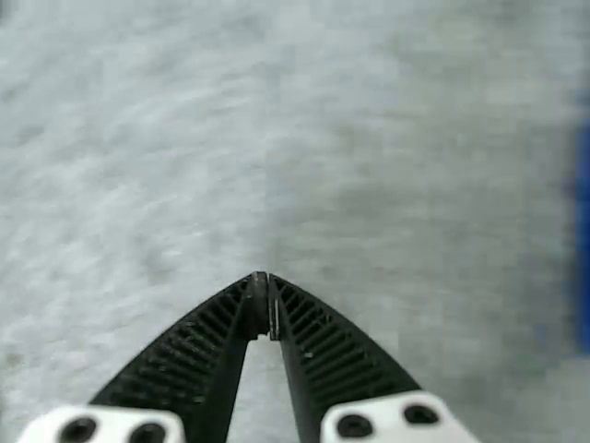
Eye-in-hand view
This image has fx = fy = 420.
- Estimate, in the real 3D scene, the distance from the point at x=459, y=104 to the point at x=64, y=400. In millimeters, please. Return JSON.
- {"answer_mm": 179}
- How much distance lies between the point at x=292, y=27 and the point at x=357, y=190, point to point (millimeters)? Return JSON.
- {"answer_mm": 60}
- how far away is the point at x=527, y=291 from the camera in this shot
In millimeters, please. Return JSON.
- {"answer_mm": 149}
